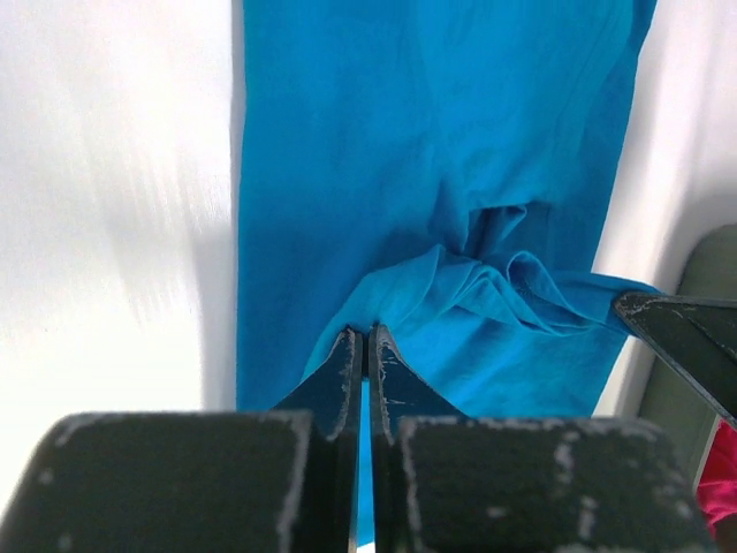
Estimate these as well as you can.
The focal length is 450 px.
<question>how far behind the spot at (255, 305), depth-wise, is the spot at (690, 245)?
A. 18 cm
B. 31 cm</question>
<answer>A</answer>
